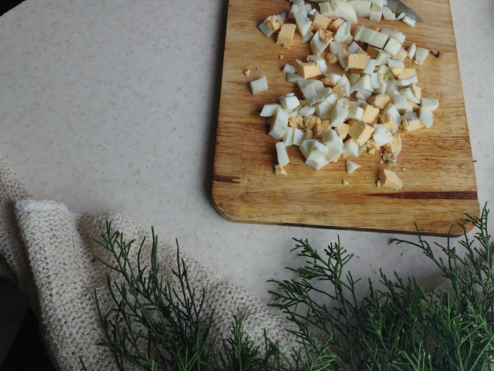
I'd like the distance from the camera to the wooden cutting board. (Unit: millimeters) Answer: 493
